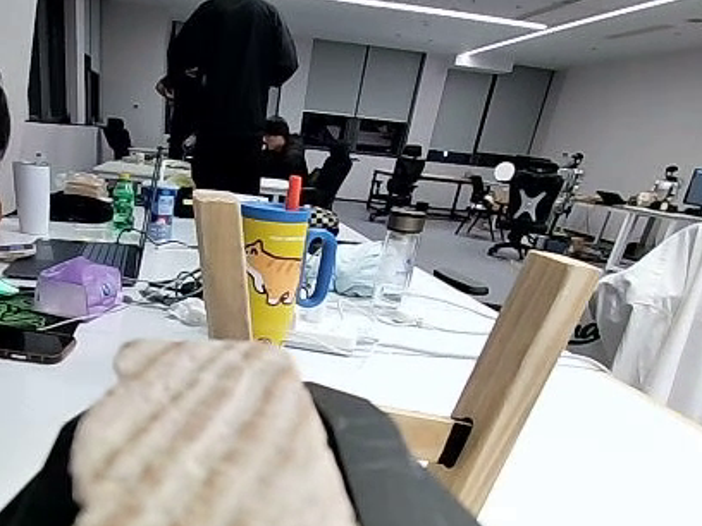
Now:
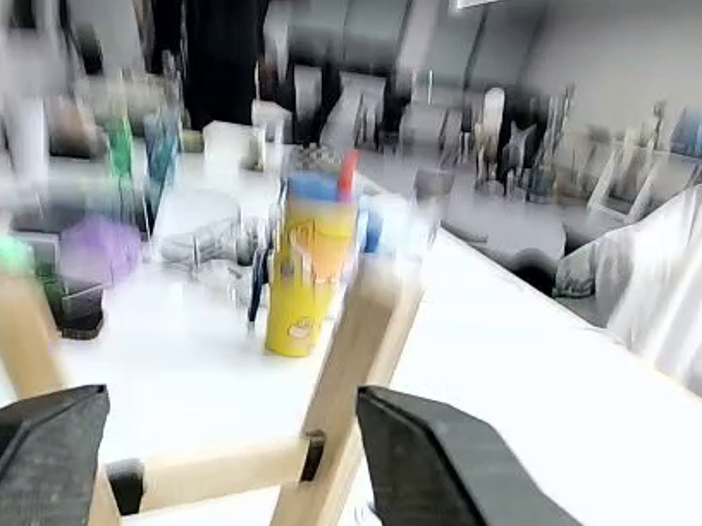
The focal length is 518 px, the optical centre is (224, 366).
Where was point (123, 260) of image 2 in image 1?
[100, 296]
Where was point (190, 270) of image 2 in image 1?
[168, 308]
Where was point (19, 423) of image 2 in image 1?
on the gripper
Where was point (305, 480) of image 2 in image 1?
moved
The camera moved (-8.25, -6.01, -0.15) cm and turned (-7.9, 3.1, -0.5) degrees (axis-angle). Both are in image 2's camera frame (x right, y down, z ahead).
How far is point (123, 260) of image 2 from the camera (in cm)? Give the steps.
In image 1: (100, 296)
Lens distortion: small
Corrected for the turn = (100, 296) rotated by (7.9, -3.1, 0.5) degrees = (67, 218)
Disparity in x = 67 - 123 = -56 px
Pixels from centre = 67 - 224 = -157 px
Depth = (focal length * move right - pixels from centre * move ahead) / disparity = (518 * (-8.25) - (-157) * (-0.15)) / (-56) = (-4273.5 - 23.55) / (-56) = -4297.05 / (-56) = 76.7 cm
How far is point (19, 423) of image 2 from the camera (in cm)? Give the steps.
In image 1: it moves with the camera, so can't triangulate
Estimated depth ~ 7.2 cm
